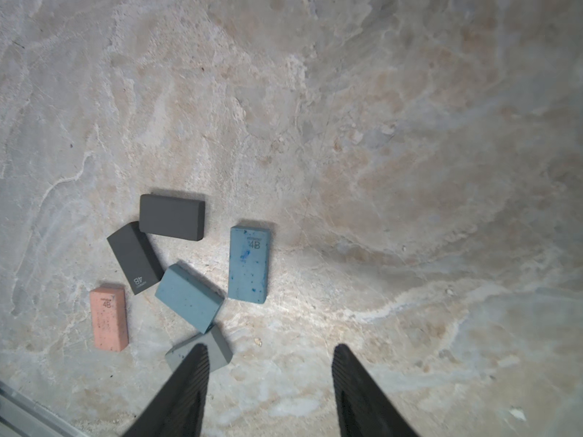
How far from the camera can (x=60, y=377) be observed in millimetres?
202

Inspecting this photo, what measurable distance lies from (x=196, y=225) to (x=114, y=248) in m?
0.068

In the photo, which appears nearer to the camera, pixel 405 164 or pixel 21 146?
pixel 405 164

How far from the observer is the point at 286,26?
0.143m

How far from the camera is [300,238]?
0.515 feet

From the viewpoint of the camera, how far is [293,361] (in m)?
0.167

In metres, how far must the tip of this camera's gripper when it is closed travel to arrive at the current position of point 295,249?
0.071

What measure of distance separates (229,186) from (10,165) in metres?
0.194

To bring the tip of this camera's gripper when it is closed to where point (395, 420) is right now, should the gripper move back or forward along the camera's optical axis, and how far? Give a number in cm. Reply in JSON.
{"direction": "back", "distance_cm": 3.3}

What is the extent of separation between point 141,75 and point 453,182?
20.4 centimetres

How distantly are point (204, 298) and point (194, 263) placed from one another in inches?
0.95

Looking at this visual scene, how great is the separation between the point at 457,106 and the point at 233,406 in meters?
0.230

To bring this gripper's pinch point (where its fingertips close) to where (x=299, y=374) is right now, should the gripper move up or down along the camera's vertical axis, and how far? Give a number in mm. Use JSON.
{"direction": "down", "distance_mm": 48}

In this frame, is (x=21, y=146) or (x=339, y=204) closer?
(x=339, y=204)

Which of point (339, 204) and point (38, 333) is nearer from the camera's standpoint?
point (339, 204)

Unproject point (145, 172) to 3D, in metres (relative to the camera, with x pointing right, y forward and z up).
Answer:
(-0.105, 0.167, 0.031)

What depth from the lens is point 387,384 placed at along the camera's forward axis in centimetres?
15.9

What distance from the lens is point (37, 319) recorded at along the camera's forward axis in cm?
19.9

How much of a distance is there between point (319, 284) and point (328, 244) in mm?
25

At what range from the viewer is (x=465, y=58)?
133 mm

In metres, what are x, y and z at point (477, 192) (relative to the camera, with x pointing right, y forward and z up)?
(0.099, 0.140, 0.013)

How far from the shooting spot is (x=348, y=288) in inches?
6.14

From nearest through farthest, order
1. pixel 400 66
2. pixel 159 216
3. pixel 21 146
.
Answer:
pixel 400 66
pixel 159 216
pixel 21 146

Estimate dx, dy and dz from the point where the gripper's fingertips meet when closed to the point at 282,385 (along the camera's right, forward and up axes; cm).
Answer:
(0.0, 7.5, -5.8)

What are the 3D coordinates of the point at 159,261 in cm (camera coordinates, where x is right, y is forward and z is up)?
(-9.8, 17.4, -3.0)

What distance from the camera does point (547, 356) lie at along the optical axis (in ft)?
0.474

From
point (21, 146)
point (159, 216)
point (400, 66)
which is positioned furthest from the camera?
point (21, 146)
